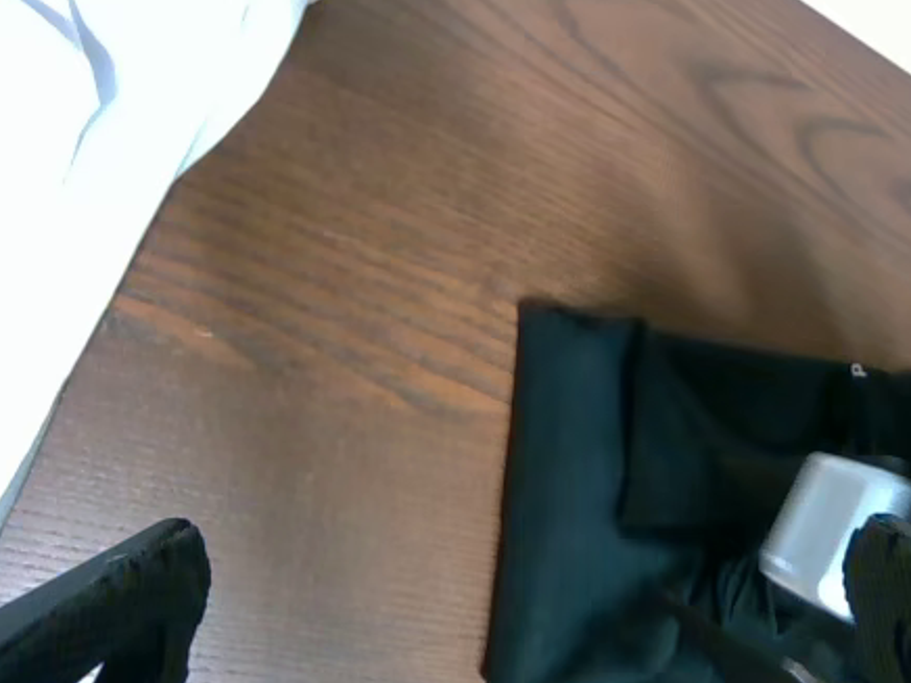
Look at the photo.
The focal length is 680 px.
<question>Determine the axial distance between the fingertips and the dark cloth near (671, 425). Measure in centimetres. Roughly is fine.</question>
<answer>22 centimetres</answer>
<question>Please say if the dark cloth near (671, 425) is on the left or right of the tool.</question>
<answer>right</answer>
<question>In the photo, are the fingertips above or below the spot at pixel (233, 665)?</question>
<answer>above</answer>
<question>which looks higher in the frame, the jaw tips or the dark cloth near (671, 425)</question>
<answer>the dark cloth near (671, 425)</answer>
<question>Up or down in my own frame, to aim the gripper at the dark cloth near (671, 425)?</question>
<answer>down</answer>
